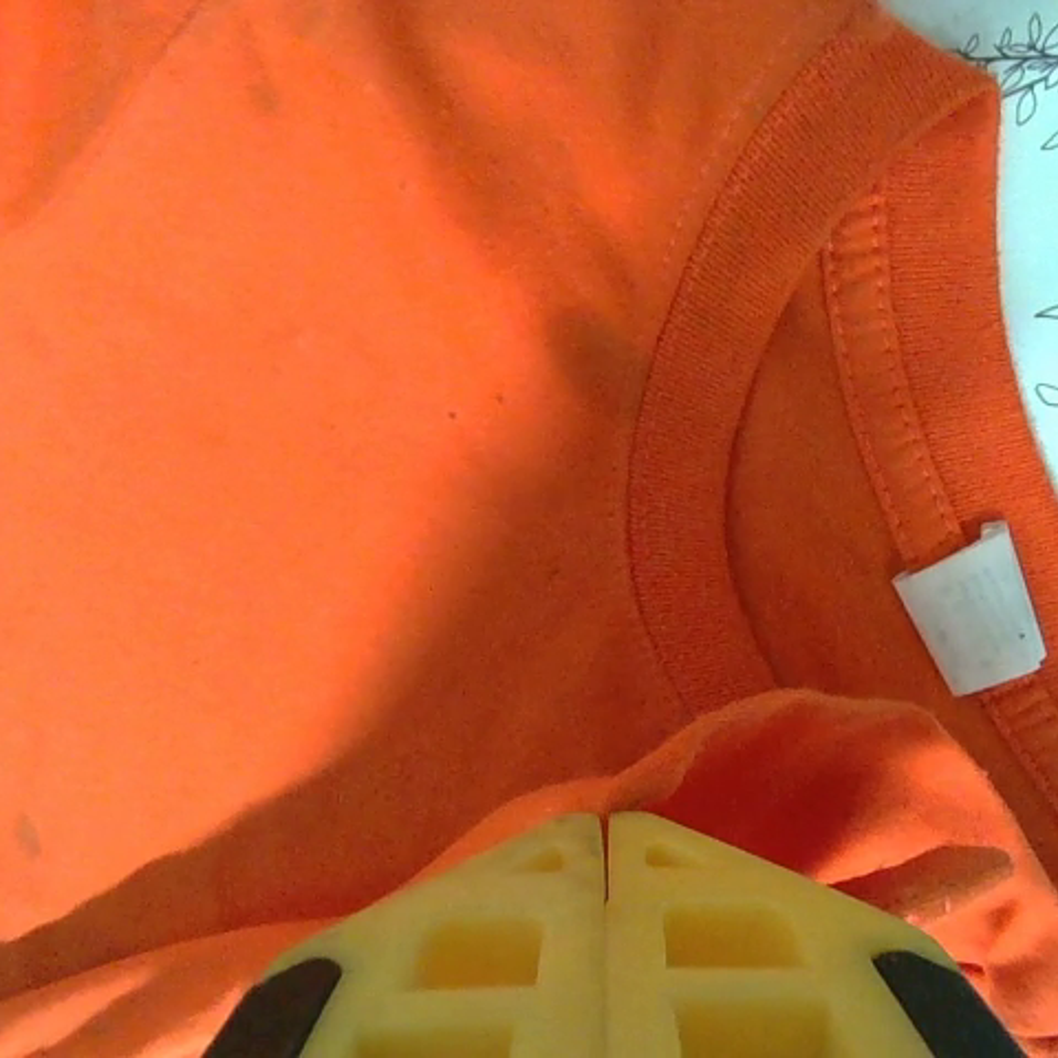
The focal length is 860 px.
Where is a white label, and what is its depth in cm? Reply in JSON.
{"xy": [970, 605], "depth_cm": 15.6}
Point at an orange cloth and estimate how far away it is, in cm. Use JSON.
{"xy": [417, 402], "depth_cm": 18.8}
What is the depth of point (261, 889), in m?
0.243
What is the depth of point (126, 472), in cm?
22.2
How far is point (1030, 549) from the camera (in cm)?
15.3
